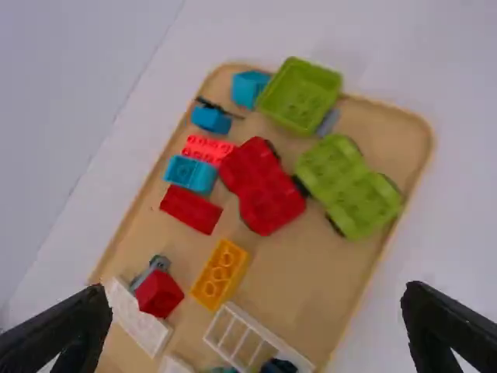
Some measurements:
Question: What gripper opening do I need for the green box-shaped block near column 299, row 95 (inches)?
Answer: Measured across, the green box-shaped block near column 299, row 95 comes to 2.6 inches.

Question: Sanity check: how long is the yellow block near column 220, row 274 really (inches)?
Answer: The longest visible dimension of the yellow block near column 220, row 274 is 2.6 inches.

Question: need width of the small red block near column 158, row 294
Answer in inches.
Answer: From the image, the width of the small red block near column 158, row 294 is estimated at 1.7 inches.

